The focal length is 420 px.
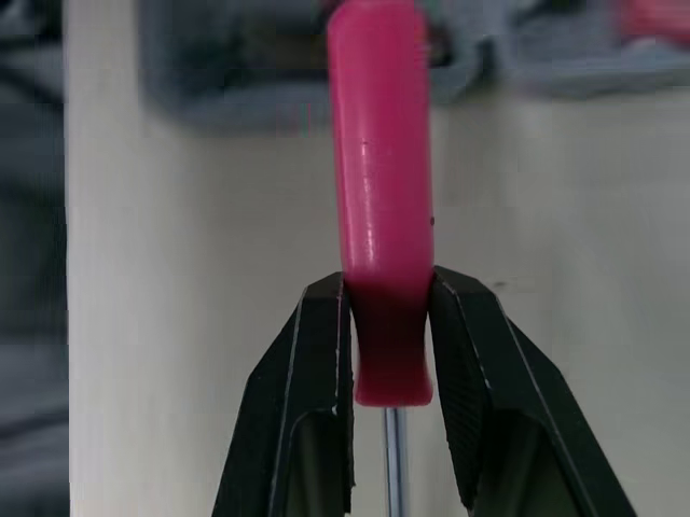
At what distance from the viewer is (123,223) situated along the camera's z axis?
0.159 meters

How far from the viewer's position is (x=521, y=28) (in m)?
0.159

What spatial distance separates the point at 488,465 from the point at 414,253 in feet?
0.139

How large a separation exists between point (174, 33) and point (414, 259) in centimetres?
13.5

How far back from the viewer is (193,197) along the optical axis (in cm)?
15.8

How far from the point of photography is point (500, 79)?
0.159 meters

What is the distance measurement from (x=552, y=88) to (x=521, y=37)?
2.4 cm

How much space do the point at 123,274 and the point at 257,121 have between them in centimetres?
7.6

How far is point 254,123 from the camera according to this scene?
0.153 m

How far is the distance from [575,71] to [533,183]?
4.4cm

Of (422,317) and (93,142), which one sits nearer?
(422,317)

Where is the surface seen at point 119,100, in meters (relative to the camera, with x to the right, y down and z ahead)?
(-0.089, -0.062, 0.164)

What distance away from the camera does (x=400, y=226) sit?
8.8 centimetres

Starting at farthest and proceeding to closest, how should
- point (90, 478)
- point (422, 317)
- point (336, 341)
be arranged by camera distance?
point (90, 478)
point (422, 317)
point (336, 341)

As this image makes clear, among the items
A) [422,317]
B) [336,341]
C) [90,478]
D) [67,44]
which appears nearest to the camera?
[336,341]

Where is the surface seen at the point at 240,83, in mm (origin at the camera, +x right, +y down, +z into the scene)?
(-38, -65, 155)

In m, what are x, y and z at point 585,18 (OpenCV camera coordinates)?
(0.092, -0.090, 0.156)

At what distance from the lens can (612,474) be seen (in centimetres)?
5.2

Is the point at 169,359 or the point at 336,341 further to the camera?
the point at 169,359

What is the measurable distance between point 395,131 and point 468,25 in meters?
0.103

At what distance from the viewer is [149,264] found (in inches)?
6.15

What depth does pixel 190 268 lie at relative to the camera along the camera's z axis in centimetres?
15.5

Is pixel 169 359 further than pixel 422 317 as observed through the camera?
Yes
